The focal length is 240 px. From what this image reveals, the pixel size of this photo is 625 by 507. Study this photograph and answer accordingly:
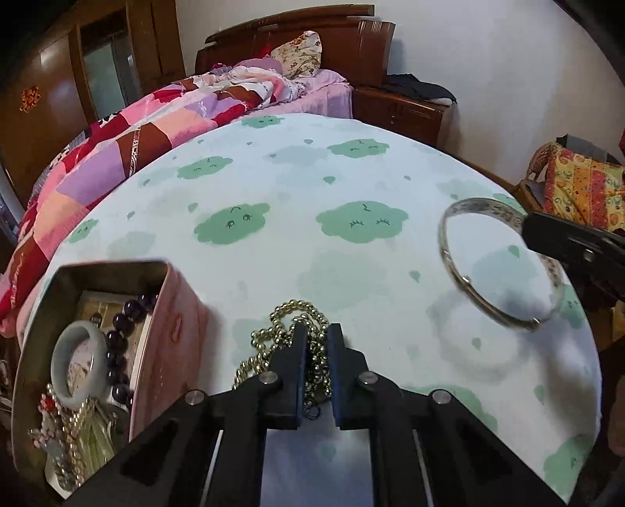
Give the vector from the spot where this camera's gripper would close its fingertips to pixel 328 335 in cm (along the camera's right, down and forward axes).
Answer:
(0.6, -0.4, -2.1)

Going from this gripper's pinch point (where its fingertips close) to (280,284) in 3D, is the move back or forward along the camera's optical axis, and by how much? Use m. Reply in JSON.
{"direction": "forward", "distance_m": 0.022}

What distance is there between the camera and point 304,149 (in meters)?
0.252

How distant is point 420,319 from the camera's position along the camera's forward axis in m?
0.132

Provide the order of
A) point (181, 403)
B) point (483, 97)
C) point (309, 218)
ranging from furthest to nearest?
point (483, 97) → point (309, 218) → point (181, 403)

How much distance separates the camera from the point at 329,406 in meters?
0.107

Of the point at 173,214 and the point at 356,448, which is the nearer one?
the point at 356,448

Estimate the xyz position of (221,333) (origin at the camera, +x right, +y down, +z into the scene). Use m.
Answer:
(-0.056, 0.039, 0.134)

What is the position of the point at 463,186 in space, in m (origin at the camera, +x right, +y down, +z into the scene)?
(0.153, -0.085, 0.203)

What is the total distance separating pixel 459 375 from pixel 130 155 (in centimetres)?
88.8

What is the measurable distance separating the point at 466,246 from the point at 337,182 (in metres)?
0.127

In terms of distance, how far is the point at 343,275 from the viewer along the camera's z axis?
0.154 meters

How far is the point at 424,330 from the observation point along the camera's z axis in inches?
5.05

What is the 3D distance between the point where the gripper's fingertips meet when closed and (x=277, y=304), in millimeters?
29

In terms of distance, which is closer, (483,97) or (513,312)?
(513,312)

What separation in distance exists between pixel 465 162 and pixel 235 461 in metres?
1.796

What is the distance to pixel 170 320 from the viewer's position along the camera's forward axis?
0.098m

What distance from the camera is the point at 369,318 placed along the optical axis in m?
0.136

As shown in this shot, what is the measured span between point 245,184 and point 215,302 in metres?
0.127

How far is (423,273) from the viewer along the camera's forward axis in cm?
15.1

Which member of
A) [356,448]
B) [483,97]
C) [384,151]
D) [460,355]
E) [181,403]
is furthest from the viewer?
[483,97]

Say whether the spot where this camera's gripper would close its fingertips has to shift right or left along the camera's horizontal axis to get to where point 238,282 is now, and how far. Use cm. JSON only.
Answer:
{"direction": "left", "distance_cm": 5.1}

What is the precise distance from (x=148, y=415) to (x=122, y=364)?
74mm

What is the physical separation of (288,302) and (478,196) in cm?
20.9

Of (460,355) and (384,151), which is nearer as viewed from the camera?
(460,355)

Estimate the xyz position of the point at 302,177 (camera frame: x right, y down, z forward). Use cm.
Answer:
(-1.3, -8.7, 21.9)

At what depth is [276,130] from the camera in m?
0.287
